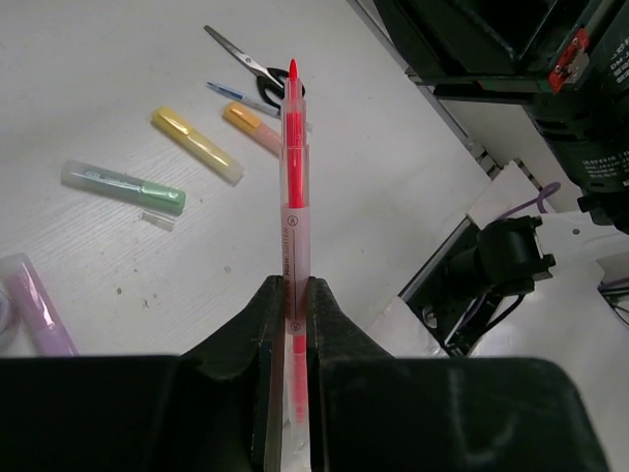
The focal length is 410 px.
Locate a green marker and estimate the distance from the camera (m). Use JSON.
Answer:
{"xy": [126, 186], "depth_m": 0.410}

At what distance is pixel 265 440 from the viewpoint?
7.2 cm

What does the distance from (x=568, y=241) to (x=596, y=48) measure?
34.8cm

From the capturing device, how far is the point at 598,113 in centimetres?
17.4

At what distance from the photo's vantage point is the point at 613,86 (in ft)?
0.54

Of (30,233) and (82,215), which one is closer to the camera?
(30,233)

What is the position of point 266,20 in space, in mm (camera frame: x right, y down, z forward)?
(-70, -314, 589)

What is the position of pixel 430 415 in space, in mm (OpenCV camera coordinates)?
(9, 14, 31)

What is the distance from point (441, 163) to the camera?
0.65 m

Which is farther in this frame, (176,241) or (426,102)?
(426,102)

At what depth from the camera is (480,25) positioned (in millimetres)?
126

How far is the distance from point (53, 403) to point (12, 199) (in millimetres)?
428

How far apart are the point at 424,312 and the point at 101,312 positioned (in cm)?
37.7

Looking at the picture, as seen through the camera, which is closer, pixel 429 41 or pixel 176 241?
pixel 429 41

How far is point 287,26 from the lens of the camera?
1.979ft

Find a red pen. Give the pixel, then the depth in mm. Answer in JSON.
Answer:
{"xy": [291, 173], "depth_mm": 129}

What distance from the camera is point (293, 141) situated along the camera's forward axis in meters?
0.13

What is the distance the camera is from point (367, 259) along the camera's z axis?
1.716ft

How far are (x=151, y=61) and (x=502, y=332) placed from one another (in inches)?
23.17
